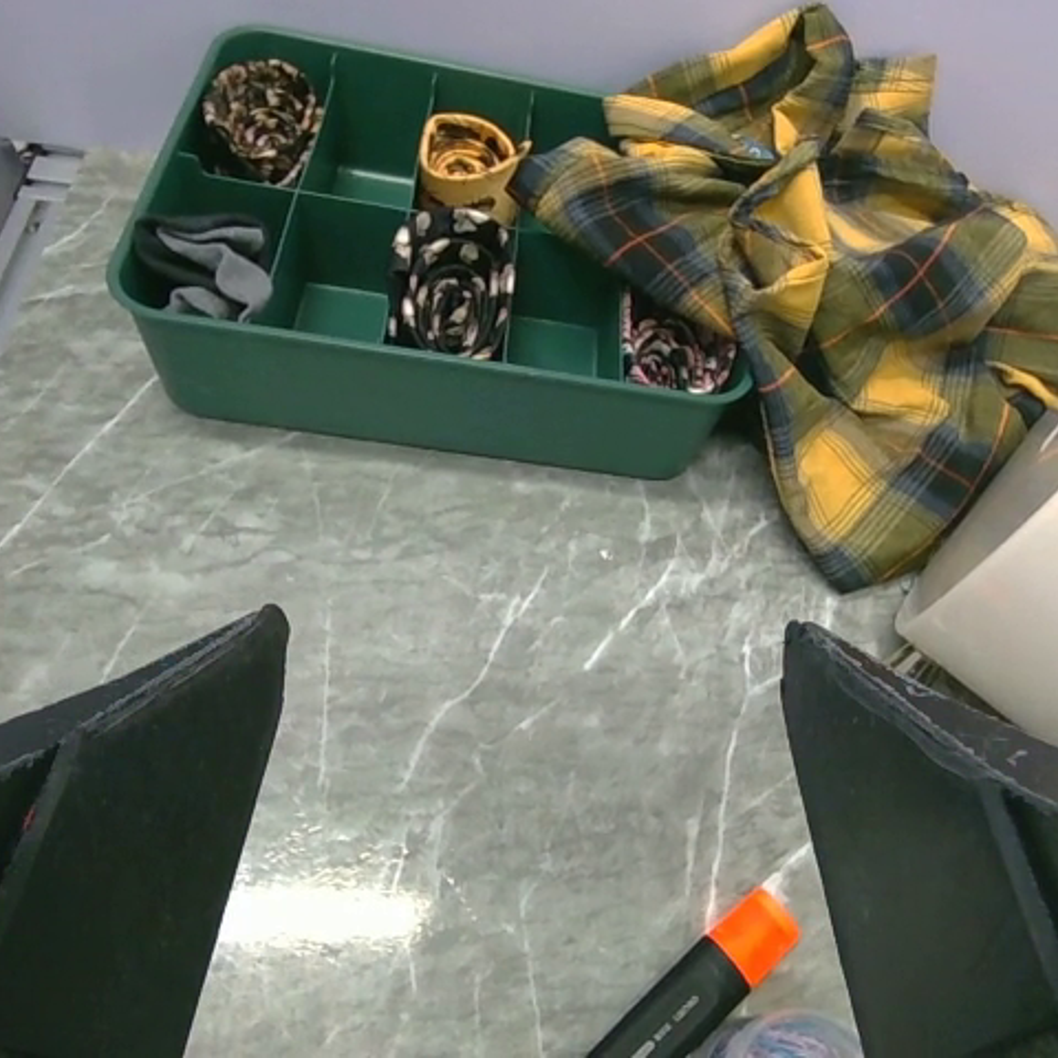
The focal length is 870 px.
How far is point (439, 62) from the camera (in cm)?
50.9
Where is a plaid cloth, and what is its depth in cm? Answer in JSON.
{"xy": [904, 307], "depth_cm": 44.8}
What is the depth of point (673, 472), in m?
0.48
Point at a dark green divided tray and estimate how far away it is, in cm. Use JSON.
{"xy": [311, 364], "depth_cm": 40.3}
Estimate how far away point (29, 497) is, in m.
0.41
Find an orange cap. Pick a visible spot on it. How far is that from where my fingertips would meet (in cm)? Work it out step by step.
Where the fingertips would meet: at (531, 637), depth ~ 14.9 cm
Orange cap: at (757, 935), depth ~ 35.7 cm
Forward = object depth - fingertip depth = 35.7 - 14.9 = 20.8 cm
Right of the fingertips ~ 8.5 cm
Down from the fingertips ~ 14.9 cm
Straight-line distance = sqrt(forward**2 + right**2 + down**2) = sqrt(20.8**2 + 8.5**2 + 14.9**2) = 27.0 cm
